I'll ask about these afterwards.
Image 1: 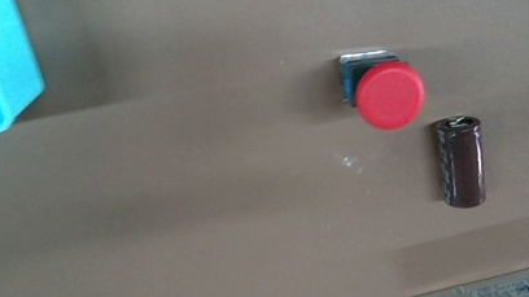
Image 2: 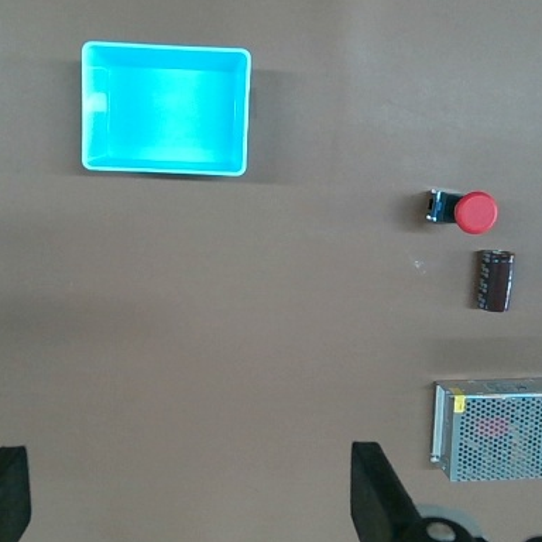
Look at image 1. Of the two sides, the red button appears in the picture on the right.
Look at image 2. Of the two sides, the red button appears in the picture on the right.
